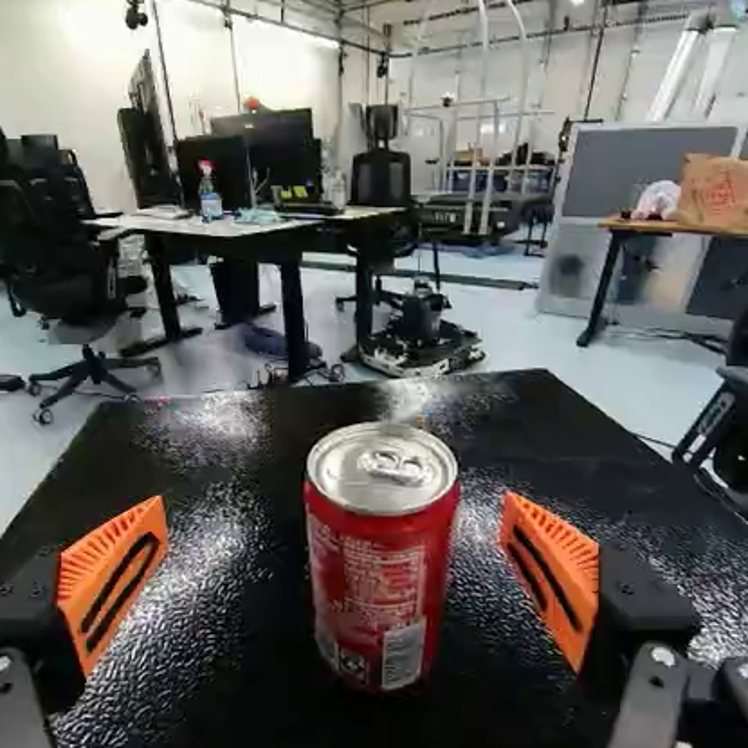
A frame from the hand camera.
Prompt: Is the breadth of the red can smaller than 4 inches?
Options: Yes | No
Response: Yes

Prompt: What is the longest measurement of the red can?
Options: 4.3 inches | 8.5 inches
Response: 4.3 inches

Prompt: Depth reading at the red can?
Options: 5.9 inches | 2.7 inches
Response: 5.9 inches

